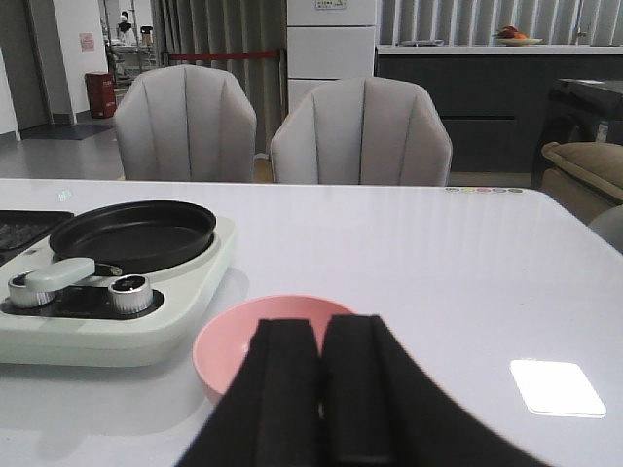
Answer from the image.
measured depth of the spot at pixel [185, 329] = 390 mm
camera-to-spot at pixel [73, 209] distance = 795 mm
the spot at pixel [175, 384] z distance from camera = 394 mm
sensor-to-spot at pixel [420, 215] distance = 766 mm
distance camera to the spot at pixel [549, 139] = 2042 mm
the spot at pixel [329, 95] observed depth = 1349 mm
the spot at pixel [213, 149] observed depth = 1799 mm
